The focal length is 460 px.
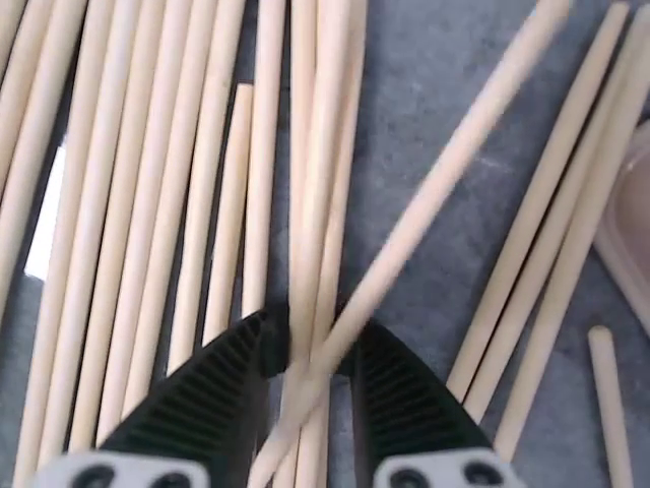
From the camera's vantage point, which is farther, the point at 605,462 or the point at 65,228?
the point at 605,462

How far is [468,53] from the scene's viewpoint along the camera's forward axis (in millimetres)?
106

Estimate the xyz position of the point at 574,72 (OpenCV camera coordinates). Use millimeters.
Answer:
(56, -40, 108)

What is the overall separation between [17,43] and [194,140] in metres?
0.043

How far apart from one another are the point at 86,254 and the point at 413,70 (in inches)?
3.48

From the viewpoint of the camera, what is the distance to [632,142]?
106 millimetres

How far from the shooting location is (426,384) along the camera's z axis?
9.6 centimetres

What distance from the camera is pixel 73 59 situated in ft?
0.346

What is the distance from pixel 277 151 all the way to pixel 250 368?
0.051 meters

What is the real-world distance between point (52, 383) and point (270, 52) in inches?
3.82

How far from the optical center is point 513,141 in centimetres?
11.1

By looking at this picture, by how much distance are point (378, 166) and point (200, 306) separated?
0.058 meters

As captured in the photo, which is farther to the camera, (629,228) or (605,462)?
(605,462)

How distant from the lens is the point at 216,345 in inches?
4.06

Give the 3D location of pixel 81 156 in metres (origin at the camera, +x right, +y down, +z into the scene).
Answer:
(-0.058, -0.020, 0.105)

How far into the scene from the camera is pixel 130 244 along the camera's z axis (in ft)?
0.359

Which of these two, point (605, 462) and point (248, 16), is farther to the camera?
point (605, 462)

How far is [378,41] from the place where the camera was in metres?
0.105

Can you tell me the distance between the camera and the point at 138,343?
0.114m

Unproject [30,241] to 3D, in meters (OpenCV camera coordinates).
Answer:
(-0.075, -0.001, 0.113)

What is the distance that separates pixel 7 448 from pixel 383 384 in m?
0.109
